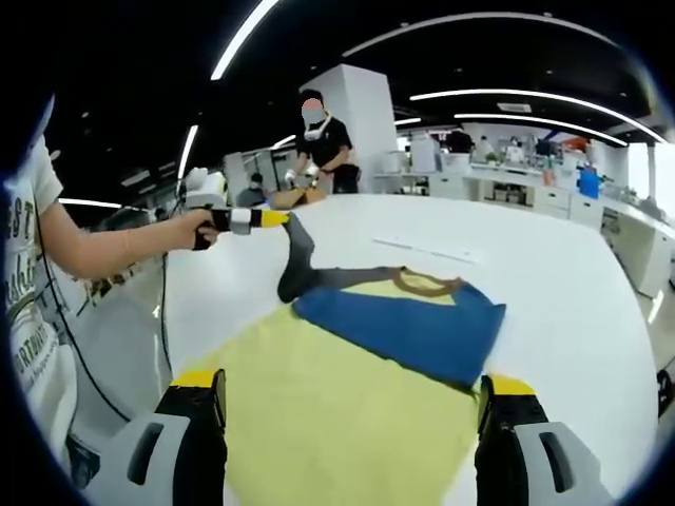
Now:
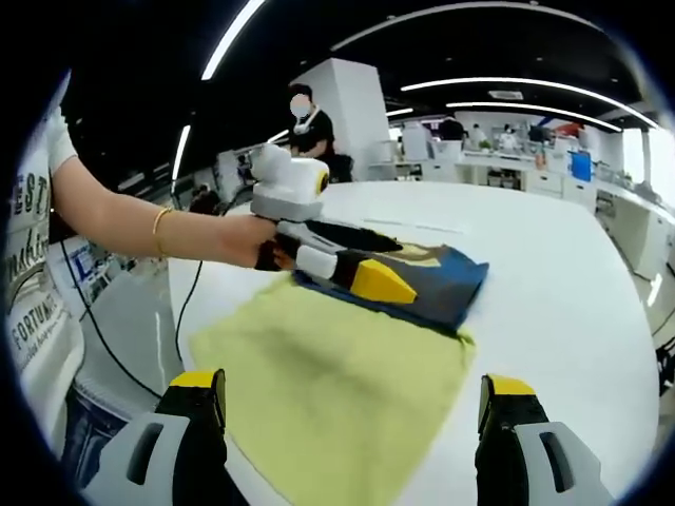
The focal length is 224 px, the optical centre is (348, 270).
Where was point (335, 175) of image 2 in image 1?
[340, 184]
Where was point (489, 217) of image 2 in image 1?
[503, 243]
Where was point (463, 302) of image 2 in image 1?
[479, 351]
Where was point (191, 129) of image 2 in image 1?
[198, 129]
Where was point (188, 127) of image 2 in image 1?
[195, 126]
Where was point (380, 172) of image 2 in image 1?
[386, 182]
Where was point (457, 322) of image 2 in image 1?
[472, 375]
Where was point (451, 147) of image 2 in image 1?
[460, 160]
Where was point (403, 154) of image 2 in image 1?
[410, 165]
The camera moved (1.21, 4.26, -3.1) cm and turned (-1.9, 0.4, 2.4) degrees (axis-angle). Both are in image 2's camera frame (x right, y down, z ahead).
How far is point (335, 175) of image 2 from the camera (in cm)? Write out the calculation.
Same point in image 1: (340, 184)
Lens distortion: small
With the camera's turn undone = (340, 184) rotated by (1.9, -0.4, -2.4) degrees = (335, 176)
Disparity in y = 176 − 175 = 1 px, too small to triangulate
Estimated depth ≈ 165.1 cm
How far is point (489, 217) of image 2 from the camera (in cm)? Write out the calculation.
Same point in image 1: (503, 243)
Lens distortion: too large to triangulate
Estimated depth ≈ 51.5 cm
